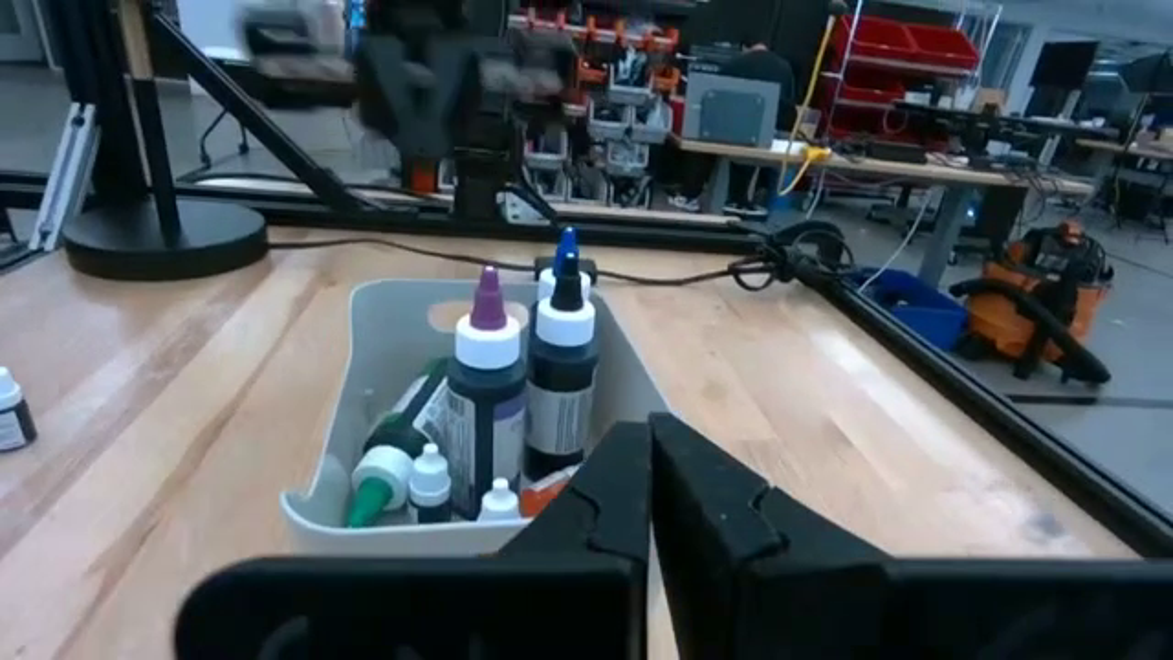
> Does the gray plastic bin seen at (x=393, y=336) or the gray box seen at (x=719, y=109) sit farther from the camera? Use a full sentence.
Between the gray plastic bin seen at (x=393, y=336) and the gray box seen at (x=719, y=109), the object deeper in the scene is the gray box.
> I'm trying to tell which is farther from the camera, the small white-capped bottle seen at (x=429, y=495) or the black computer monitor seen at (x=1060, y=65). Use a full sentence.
Between the small white-capped bottle seen at (x=429, y=495) and the black computer monitor seen at (x=1060, y=65), the object deeper in the scene is the black computer monitor.
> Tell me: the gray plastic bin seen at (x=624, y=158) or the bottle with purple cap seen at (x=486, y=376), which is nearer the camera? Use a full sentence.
Comparing the gray plastic bin seen at (x=624, y=158) and the bottle with purple cap seen at (x=486, y=376), the smaller distance from the camera belongs to the bottle with purple cap.
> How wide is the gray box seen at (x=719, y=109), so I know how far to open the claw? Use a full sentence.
From the image, the width of the gray box seen at (x=719, y=109) is estimated at 216 millimeters.
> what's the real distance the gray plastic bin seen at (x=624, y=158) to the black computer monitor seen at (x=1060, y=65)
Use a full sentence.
As the crow flies, the gray plastic bin seen at (x=624, y=158) to the black computer monitor seen at (x=1060, y=65) is 3125 millimeters.
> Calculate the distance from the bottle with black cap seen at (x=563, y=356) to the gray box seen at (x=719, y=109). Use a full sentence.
The actual distance between the bottle with black cap seen at (x=563, y=356) and the gray box seen at (x=719, y=109) is close to 2072 millimeters.
